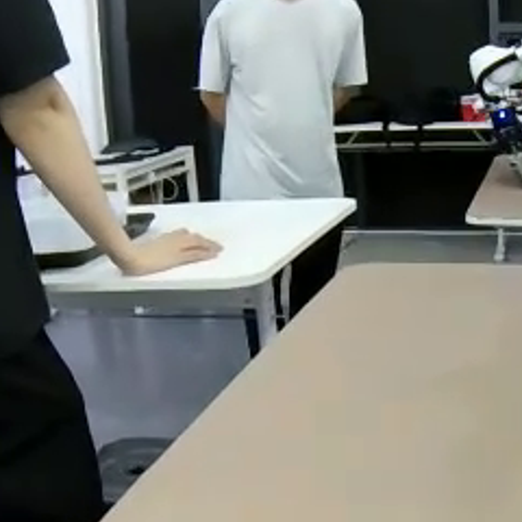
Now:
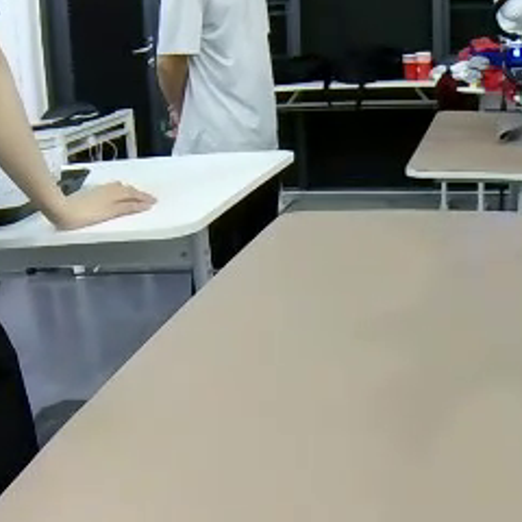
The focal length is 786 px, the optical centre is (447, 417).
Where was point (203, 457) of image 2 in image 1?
[277, 515]
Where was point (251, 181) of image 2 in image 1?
[315, 230]
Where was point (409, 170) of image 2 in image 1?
[468, 218]
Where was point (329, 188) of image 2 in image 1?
[387, 227]
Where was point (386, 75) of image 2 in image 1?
[443, 116]
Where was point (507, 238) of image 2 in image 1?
out of view
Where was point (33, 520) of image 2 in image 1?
out of view
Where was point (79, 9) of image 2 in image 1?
[138, 45]
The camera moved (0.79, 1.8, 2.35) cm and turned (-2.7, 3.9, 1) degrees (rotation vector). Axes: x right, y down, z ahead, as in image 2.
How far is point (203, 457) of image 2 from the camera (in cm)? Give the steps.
Same point in image 1: (277, 515)
Lens distortion: too large to triangulate
Depth ≈ 47.7 cm
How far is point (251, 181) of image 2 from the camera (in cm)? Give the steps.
Same point in image 1: (315, 230)
Lens distortion: too large to triangulate
Depth ≈ 126.0 cm
